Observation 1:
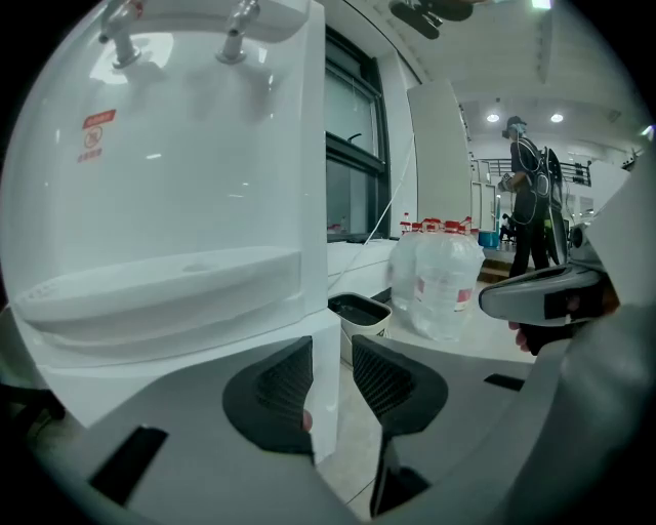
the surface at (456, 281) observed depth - 50 centimetres
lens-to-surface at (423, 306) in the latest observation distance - 61 centimetres
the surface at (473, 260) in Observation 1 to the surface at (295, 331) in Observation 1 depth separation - 37 centimetres
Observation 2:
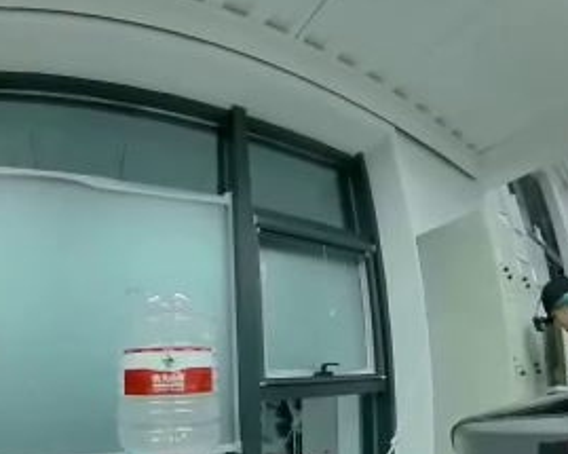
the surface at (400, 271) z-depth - 184 centimetres
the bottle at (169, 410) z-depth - 53 centimetres
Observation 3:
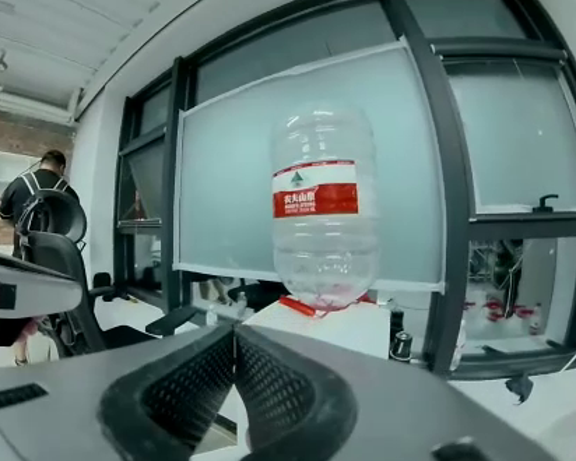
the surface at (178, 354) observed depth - 7 centimetres
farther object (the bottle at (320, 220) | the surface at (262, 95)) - the surface at (262, 95)
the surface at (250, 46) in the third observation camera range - 122 centimetres
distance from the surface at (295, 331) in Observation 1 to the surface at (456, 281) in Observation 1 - 65 centimetres
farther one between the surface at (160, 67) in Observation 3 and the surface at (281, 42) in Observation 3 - the surface at (160, 67) in Observation 3
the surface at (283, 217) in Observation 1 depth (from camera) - 11 centimetres
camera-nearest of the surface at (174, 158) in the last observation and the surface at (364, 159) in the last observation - the surface at (364, 159) in the last observation
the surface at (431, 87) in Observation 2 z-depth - 221 centimetres
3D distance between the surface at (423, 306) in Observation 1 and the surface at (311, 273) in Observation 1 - 68 centimetres
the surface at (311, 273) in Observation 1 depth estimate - 12 centimetres
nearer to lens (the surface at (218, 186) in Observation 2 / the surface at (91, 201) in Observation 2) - the surface at (91, 201) in Observation 2
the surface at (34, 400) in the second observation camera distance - 79 centimetres
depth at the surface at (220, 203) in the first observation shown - 10 centimetres
